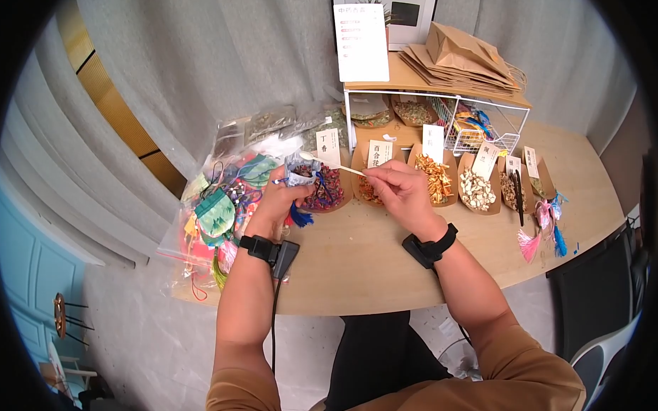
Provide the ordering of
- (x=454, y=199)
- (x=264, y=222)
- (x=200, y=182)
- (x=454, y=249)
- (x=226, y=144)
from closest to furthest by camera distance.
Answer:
(x=454, y=249) → (x=264, y=222) → (x=454, y=199) → (x=200, y=182) → (x=226, y=144)

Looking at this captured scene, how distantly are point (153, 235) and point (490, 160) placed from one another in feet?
4.034

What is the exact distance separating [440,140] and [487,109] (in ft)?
0.910

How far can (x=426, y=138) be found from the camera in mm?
472

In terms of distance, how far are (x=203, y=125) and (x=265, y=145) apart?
9.07 inches

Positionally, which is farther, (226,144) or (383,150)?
(226,144)

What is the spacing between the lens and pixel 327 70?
1.669 ft

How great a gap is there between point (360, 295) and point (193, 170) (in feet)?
1.753

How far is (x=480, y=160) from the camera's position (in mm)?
440

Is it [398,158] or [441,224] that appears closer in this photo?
[441,224]

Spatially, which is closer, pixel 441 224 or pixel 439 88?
pixel 441 224

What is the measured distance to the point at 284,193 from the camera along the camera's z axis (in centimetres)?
33.1

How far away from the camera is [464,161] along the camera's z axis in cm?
46.2

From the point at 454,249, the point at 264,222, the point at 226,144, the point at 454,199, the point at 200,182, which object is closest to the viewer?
the point at 454,249

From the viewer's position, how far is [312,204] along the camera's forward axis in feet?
1.430

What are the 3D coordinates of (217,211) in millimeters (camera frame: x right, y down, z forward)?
(-224, 13, 397)

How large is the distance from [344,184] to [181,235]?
1.314ft

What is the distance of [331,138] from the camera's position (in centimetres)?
49.6

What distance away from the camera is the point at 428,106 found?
1.775 feet

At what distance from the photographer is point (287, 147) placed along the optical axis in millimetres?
528

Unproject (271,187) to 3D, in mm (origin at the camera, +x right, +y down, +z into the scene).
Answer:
(-94, -29, 350)

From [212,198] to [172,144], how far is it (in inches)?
9.04

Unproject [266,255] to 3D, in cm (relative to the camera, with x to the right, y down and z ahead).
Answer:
(-10.3, 8.2, 34.3)
